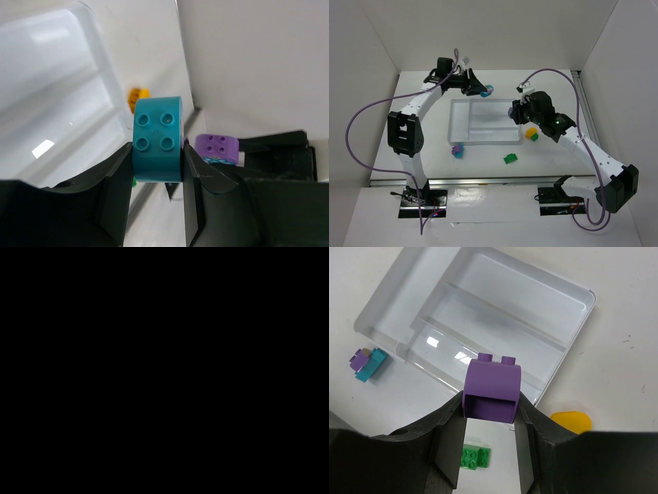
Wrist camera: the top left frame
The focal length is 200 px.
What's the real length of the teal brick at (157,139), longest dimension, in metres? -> 0.058 metres
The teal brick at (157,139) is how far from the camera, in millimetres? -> 134 millimetres
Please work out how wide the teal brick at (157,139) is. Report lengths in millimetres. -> 33 millimetres
